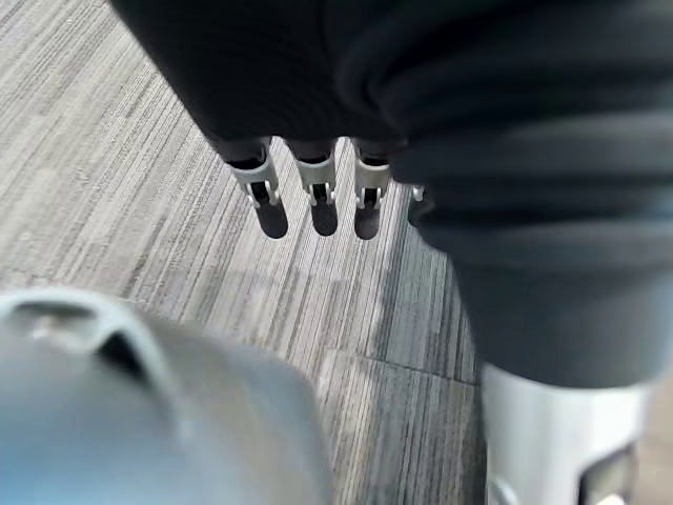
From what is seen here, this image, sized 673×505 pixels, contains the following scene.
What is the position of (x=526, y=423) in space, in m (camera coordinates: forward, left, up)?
(0.067, -0.038, -0.034)

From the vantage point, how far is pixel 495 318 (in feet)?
0.212

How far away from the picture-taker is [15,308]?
188 mm

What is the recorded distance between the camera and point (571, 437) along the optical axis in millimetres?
63

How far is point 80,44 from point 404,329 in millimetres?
781

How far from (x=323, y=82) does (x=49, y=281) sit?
1.879 ft

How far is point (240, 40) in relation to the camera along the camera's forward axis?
60 millimetres

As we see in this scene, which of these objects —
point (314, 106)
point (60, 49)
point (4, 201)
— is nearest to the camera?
point (314, 106)

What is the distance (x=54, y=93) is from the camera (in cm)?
54.1

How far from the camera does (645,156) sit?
4.7 centimetres

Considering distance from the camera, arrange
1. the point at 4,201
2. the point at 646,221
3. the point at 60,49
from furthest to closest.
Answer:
1. the point at 60,49
2. the point at 4,201
3. the point at 646,221

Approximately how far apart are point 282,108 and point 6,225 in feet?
2.037

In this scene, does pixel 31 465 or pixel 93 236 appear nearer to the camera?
pixel 31 465

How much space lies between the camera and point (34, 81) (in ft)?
1.774

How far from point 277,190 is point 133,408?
0.459 ft

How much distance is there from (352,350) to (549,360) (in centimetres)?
45.8

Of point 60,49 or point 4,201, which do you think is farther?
point 60,49

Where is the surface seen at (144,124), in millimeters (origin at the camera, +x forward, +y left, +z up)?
(554, 349, 239)

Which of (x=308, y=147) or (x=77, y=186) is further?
(x=77, y=186)

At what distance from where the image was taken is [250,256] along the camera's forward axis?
0.515 meters

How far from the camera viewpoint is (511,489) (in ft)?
0.235

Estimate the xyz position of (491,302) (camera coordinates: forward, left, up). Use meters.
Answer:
(0.064, -0.029, -0.008)

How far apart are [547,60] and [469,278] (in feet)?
0.125
